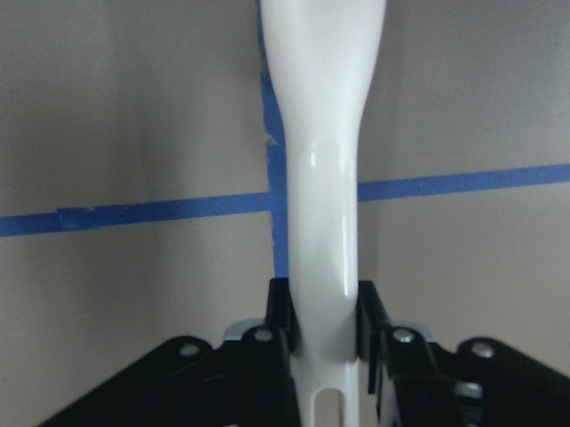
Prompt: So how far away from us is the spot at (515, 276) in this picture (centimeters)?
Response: About 23.6 centimeters.

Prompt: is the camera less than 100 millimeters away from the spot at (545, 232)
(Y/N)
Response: N.

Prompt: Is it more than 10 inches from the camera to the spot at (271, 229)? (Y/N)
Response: N.

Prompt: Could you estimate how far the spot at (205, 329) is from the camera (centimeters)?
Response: About 22.3 centimeters.

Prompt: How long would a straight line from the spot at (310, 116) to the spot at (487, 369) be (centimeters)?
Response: About 8.7 centimeters.

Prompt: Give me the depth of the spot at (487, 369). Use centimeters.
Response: About 10.1 centimeters.

